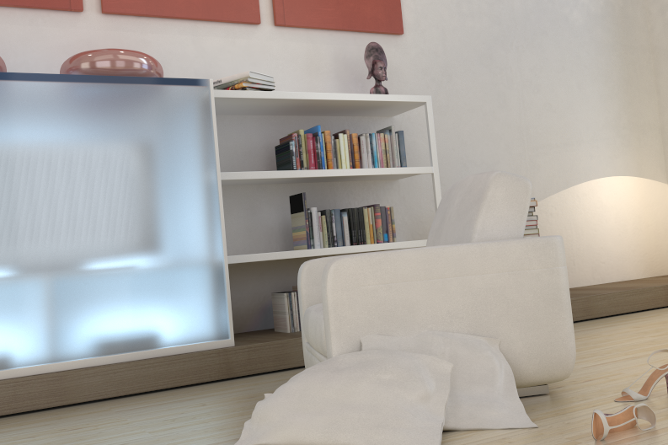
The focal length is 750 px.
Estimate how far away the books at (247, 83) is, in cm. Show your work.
Edge pixels: (213, 83), (274, 83)
True size ≈ 36.8 cm
Size in the image = 274 − 213 = 61 px
Depth = focal length × true size / size in the image = 750 × 36.8 / 61 = 452.5 cm
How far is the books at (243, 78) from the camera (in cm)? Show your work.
Edge pixels: (213, 81), (274, 81)
True size ≈ 37.0 cm
Size in the image = 274 − 213 = 61 px
Depth = focal length × true size / size in the image = 750 × 37.0 / 61 = 454.9 cm
